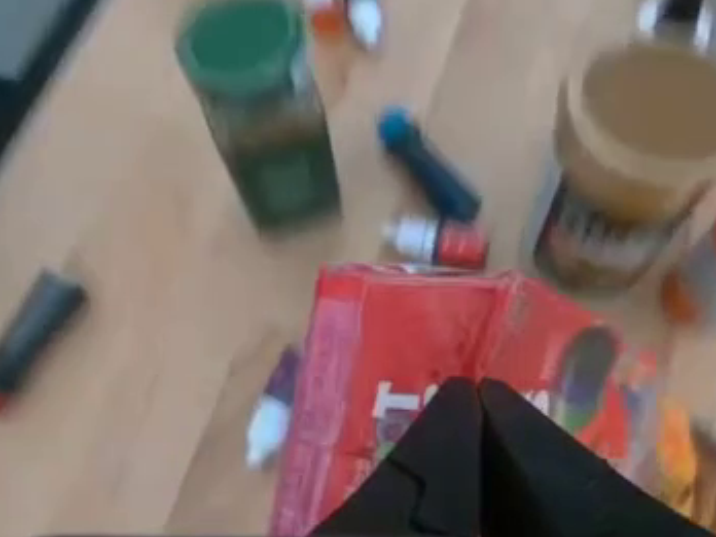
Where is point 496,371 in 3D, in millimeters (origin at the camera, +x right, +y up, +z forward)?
(24, -18, 113)

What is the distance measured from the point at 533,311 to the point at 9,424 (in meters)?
0.254

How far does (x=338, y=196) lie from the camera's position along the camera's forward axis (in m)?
0.307

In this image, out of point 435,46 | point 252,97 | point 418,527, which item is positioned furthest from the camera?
point 435,46

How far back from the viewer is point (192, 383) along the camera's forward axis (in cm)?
29.3

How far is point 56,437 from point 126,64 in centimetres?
19.6

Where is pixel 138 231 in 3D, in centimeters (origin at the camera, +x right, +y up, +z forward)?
(-10.2, 1.7, 32.6)

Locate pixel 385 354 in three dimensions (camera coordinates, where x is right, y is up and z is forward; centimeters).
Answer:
(0.5, -1.6, 12.1)

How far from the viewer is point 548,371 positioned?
126mm

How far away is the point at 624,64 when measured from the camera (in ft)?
0.700

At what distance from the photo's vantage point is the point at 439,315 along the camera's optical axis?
0.119m

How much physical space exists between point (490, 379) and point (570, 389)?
0.037 metres

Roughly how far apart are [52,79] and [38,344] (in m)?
0.152

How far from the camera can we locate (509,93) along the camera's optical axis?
0.344 meters

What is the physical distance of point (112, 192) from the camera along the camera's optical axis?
1.104 feet

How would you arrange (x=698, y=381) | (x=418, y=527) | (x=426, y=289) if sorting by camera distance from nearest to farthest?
(x=418, y=527) < (x=426, y=289) < (x=698, y=381)

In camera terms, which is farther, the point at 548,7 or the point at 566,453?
the point at 548,7

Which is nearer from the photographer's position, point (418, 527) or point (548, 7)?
point (418, 527)

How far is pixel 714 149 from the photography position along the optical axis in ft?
0.646

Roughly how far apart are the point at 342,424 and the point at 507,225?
0.697 feet

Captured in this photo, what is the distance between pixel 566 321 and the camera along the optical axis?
130 millimetres

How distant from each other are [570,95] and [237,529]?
0.671ft

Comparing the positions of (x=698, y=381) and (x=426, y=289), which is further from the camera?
(x=698, y=381)
